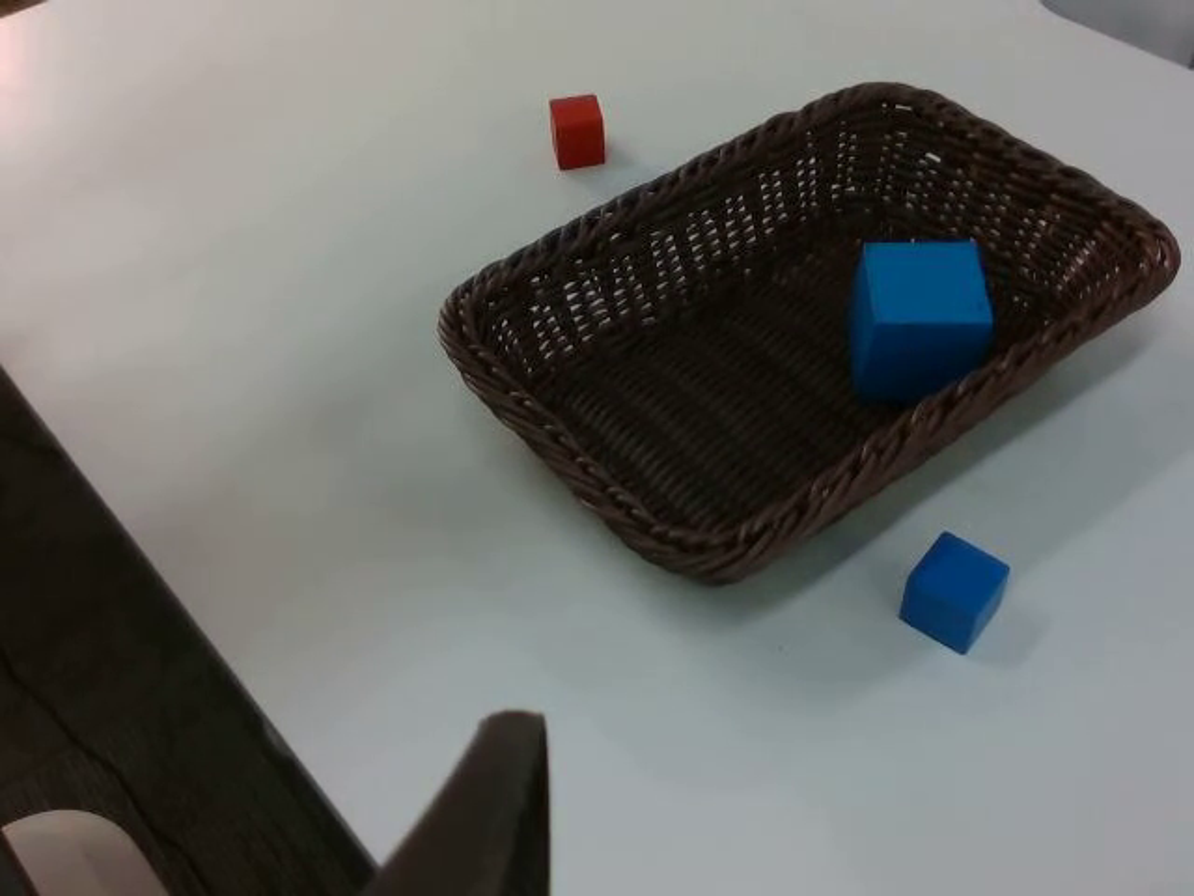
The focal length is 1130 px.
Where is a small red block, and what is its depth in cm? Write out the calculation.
Location: (579, 129)
Opposite edges: (552, 135), (604, 128)
Size in the image = √((604 - 552)² + (135 - 128)²) = 52 px
Physical size ≈ 3.0 cm
Distance from the camera = focal length · physical size / size in the image = 1130 · 3.0 / 52 = 65.2 cm
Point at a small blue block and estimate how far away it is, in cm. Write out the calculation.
Location: (956, 583)
Opposite edges: (928, 635), (977, 550)
Size in the image = √((977 - 928)² + (635 - 550)²) = 98 px
Physical size ≈ 3.9 cm
Distance from the camera = focal length · physical size / size in the image = 1130 · 3.9 / 98 = 45.0 cm
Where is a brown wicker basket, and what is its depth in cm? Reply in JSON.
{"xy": [661, 350], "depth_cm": 55.9}
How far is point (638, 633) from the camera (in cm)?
46.3
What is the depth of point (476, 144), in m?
0.702
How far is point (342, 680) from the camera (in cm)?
45.7
